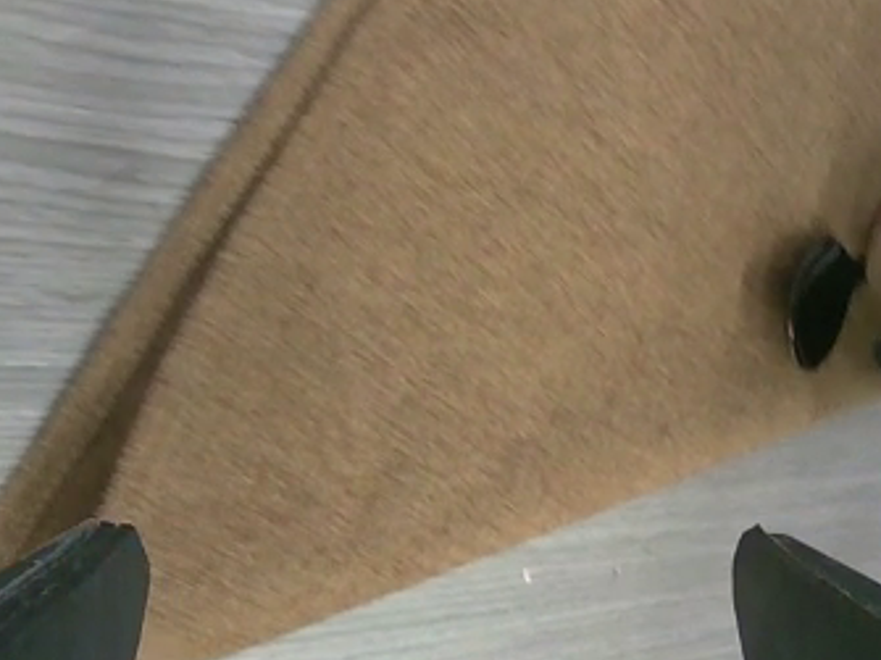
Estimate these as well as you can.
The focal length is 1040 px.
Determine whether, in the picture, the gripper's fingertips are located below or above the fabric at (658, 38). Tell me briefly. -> In the picture, the gripper's fingertips are below the fabric at (658, 38).
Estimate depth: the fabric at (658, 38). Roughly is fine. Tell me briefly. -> About 27 cm.
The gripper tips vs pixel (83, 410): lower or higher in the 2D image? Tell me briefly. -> In the 2D image, the gripper tips appear lower than pixel (83, 410).
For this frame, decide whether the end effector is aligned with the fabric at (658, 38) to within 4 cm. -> no
